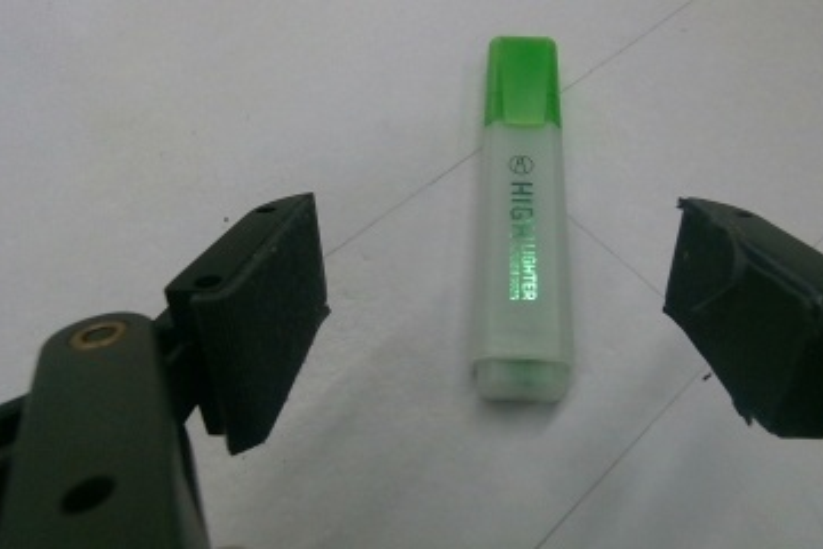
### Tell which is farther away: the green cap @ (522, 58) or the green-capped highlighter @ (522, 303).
The green cap.

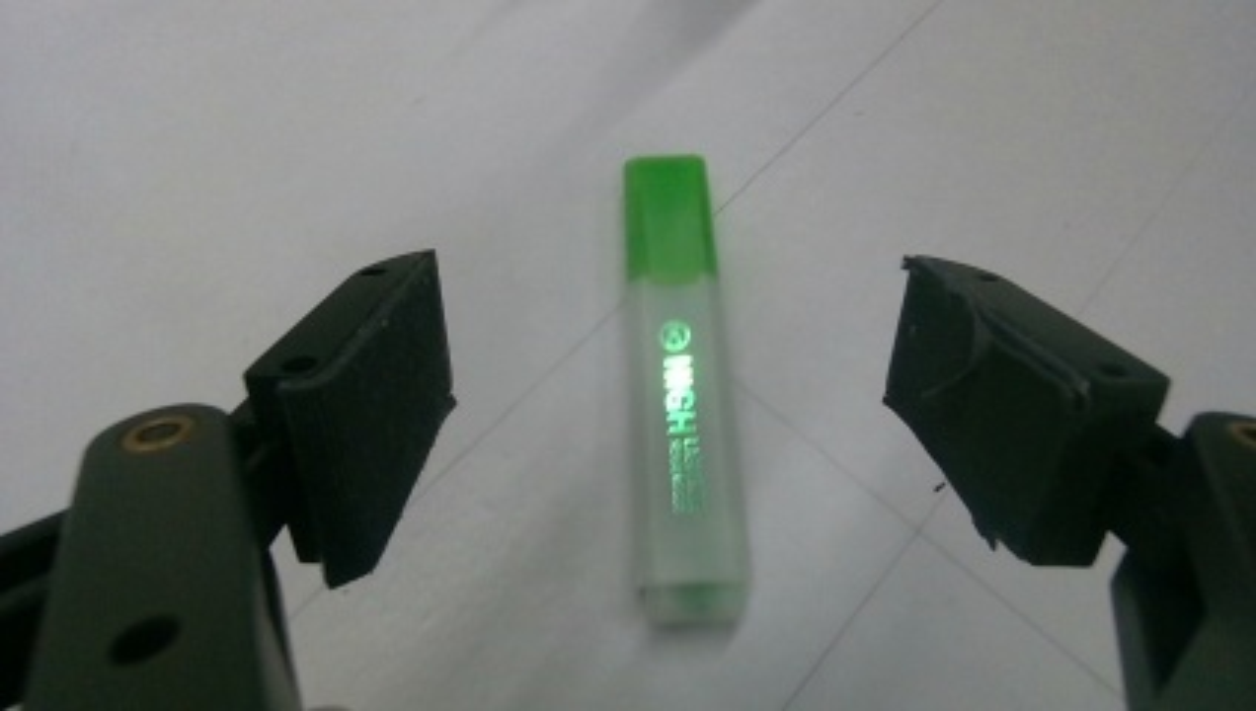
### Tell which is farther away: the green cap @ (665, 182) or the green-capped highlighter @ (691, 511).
The green cap.

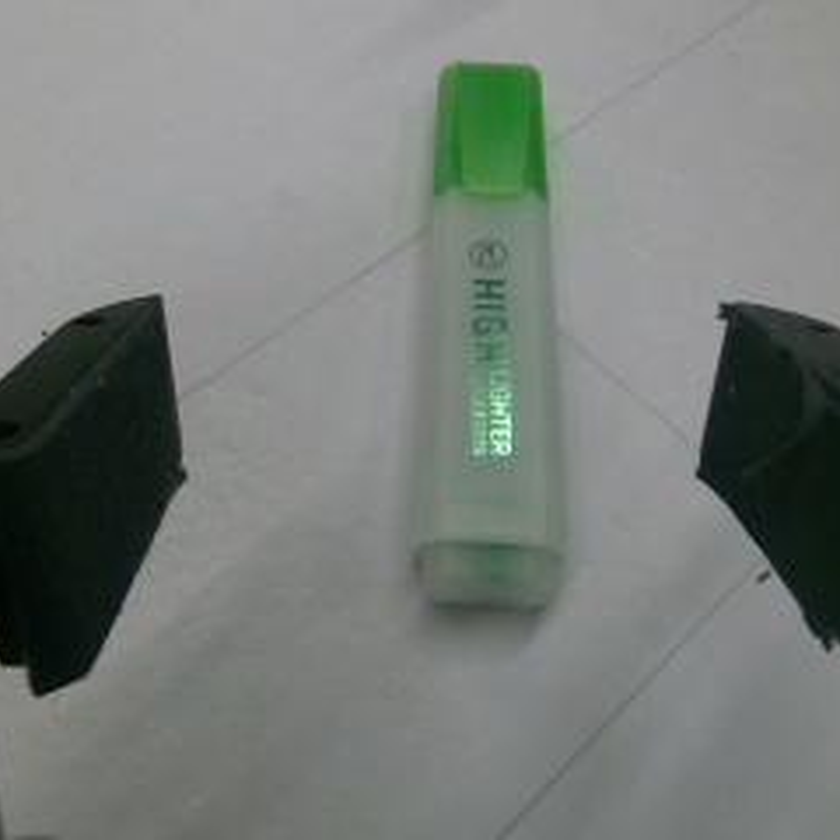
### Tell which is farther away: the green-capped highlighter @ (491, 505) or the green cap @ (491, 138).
The green cap.

